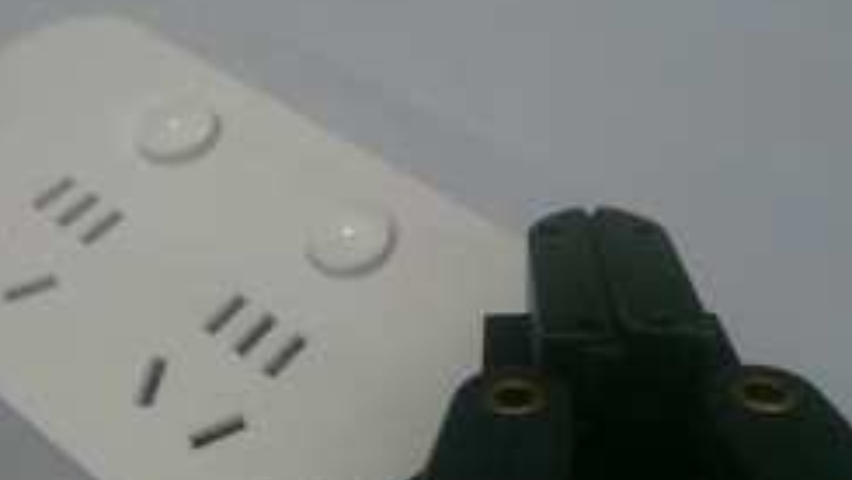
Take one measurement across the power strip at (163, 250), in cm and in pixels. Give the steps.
Real span ≈ 6.8 cm
Edge pixels: (46, 432), (263, 96)
Span in the image = √((263 − 46)² + (432 − 96)²) = 400 px
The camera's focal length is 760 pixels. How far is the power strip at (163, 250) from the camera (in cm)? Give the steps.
Depth = focal length × real span ÷ span in the image = 760 × 6.8 ÷ 400 = 12.9 cm
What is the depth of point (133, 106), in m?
0.141
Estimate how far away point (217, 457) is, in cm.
10.4
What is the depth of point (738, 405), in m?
0.069
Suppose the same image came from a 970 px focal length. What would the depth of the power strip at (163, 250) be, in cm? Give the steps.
Depth = focal length × real span ÷ span in the image = 970 × 6.8 ÷ 400 = 16.5 cm
